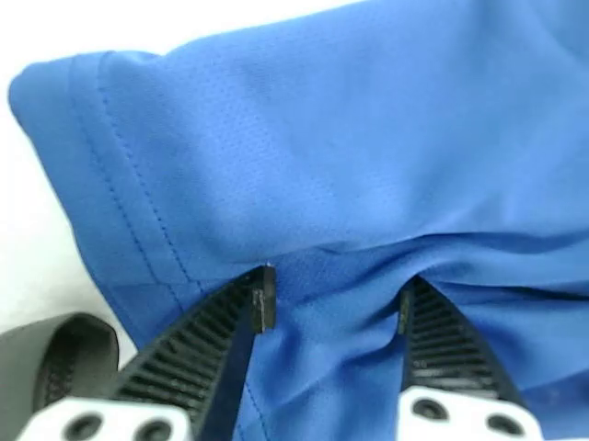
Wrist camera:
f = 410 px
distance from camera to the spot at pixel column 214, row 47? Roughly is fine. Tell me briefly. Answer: 0.09 m, roughly.
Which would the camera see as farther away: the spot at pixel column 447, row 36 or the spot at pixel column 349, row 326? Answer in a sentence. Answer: That's the spot at pixel column 349, row 326.
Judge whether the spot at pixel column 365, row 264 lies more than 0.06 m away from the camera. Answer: Yes
